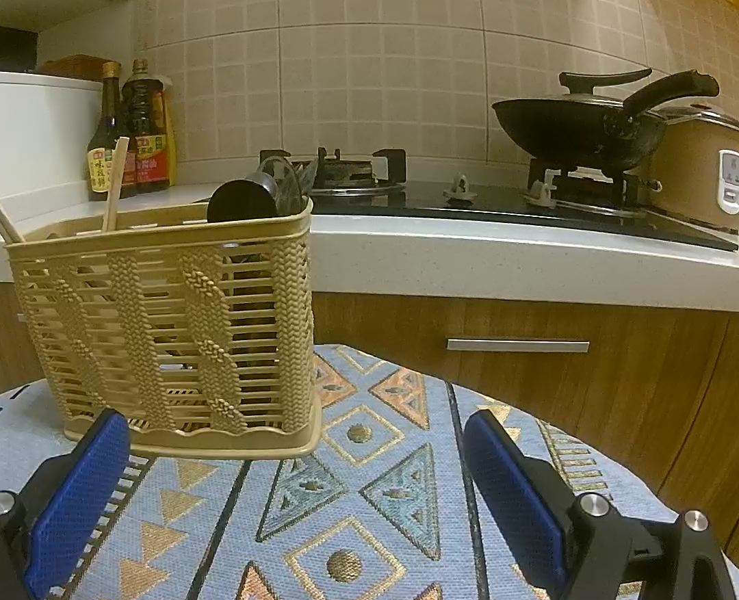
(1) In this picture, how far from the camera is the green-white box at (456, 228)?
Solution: Green-white box not found
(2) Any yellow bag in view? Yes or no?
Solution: No
(3) Find any basket. Give the pixel, then the depth in cm.
Solution: (172, 337), 20.4 centimeters
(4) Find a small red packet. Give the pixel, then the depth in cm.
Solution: No small red packet visible
